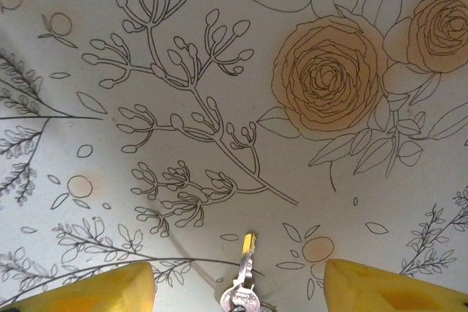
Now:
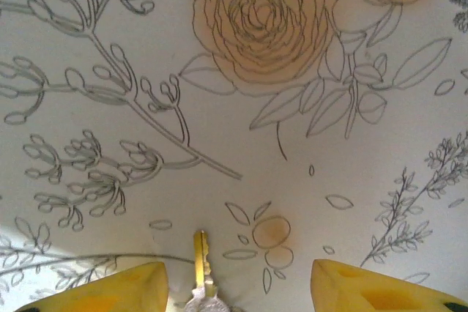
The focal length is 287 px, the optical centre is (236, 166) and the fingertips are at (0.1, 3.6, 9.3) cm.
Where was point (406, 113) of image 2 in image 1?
[439, 159]
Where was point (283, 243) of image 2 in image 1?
[326, 259]
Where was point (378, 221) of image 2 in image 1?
[408, 246]
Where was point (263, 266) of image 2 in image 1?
[308, 276]
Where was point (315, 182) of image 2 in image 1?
[357, 211]
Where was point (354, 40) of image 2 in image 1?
[398, 100]
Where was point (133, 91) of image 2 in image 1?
[220, 133]
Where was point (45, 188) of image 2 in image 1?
[143, 203]
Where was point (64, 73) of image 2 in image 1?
[169, 117]
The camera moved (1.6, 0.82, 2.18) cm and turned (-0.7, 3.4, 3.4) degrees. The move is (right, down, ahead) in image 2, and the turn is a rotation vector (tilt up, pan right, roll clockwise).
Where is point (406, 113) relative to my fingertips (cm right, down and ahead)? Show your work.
Match in image 1: (439, 159)
Lens distortion: small
Without the rotation = (439, 159) rotated by (0.7, -3.4, -3.4) degrees = (414, 145)
Shift in y = 145 − 113 = 32 px
Pixels from centre = 145 − 166 = -21 px
Depth = (focal length × move down − pixels from centre × move ahead) / shift = (287 × 0.82 − (-21) × 2.18) / 32 = (235.34 − (-45.78)) / 32 = 281.12 / 32 = 8.8 cm
Right of the camera = (x − centre x) × depth / focal length = (406 − 236) × 8.8 / 287 = 5.2 cm
Down from the camera = (y − centre y) × depth / focal length = (113 − 166) × 8.8 / 287 = -1.6 cm
Offset = (right, down, depth) − fingertips = (5.2, -1.6, 8.8) − (0.1, 3.6, 9.3) = (5.1, -5.2, -0.5) cm
If I closed now, would that point be between the fingertips? no
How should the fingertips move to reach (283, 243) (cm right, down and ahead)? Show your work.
Match in image 1: (326, 259)
Lens distortion: small
Without the rotation = (326, 259) rotated by (0.7, -3.4, -3.4) degrees = (312, 249)
Shift in x = 312 − 283 = 29 px
Pixels from centre = 312 − 236 = 76 px
Depth = (focal length × move right − pixels from centre × move ahead) / shift = (287 × 1.6 − 76 × 2.18) / 29 = (459.2 − 165.68) / 29 = 293.52 / 29 = 10.1 cm
Right of the camera = (x − centre x) × depth / focal length = (283 − 236) × 10.1 / 287 = 1.7 cm
Down from the camera = (y − centre y) × depth / focal length = (243 − 166) × 10.1 / 287 = 2.7 cm
Offset = (right, down, depth) − fingertips = (1.7, 2.7, 10.1) − (0.1, 3.6, 9.3) = (1.6, -0.9, 0.8) cm
If I closed now, would that point be between the fingertips? maybe
